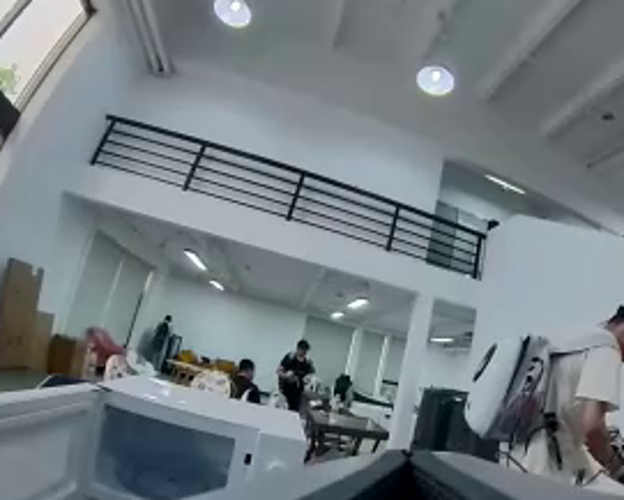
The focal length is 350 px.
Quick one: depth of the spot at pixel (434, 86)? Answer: approx. 4.47 metres
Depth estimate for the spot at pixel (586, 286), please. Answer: approx. 2.59 metres
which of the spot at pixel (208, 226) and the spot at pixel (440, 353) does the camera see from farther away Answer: the spot at pixel (440, 353)
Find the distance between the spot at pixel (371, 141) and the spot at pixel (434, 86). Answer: approx. 1.30 metres
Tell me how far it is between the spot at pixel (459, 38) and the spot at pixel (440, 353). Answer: approx. 5.34 metres
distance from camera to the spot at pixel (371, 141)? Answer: approx. 5.37 metres
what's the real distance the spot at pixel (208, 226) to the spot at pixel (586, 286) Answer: approx. 4.57 metres
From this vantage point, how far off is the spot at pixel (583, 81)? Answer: approx. 4.06 metres
